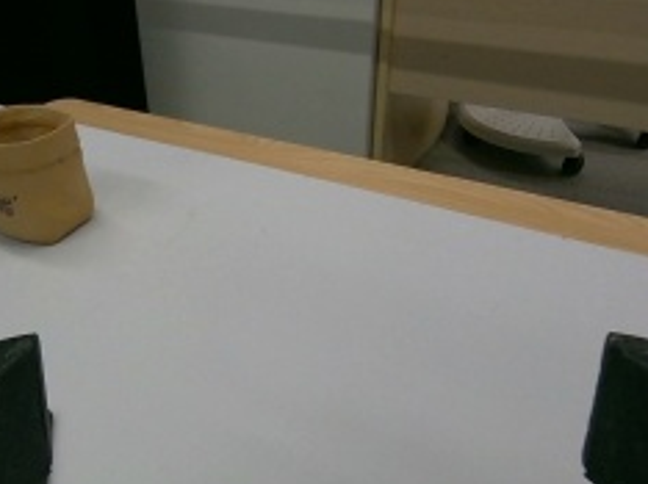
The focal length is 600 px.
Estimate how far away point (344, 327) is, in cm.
34.5
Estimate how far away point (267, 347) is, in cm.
33.4
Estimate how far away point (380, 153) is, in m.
1.601
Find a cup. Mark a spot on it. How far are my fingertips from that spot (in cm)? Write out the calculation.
Where the fingertips would meet: pixel (309, 356), depth ≈ 11.2 cm
Cup: pixel (29, 175), depth ≈ 39.7 cm
Forward = object depth - fingertip depth = 39.7 - 11.2 = 28.5 cm
Right of the fingertips ≈ -16.3 cm
Down from the fingertips ≈ -10.3 cm
Distance = √(forward² + right² + down²) = √(28.5² + (-16.3)² + (-10.3)²) = 34.4 cm
